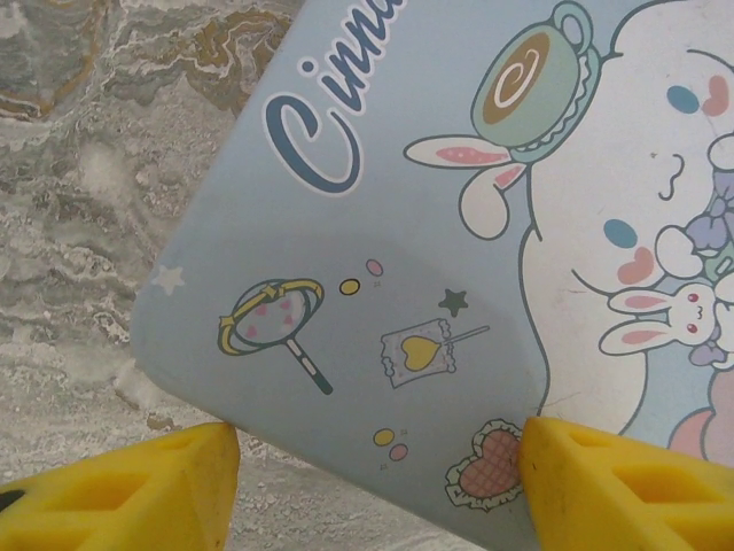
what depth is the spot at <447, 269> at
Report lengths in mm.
97
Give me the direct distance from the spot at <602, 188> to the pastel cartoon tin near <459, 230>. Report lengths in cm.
4.0
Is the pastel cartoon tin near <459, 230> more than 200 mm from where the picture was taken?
no
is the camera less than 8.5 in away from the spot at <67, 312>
yes
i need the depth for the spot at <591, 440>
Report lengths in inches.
3.1
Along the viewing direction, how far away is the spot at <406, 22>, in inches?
3.9
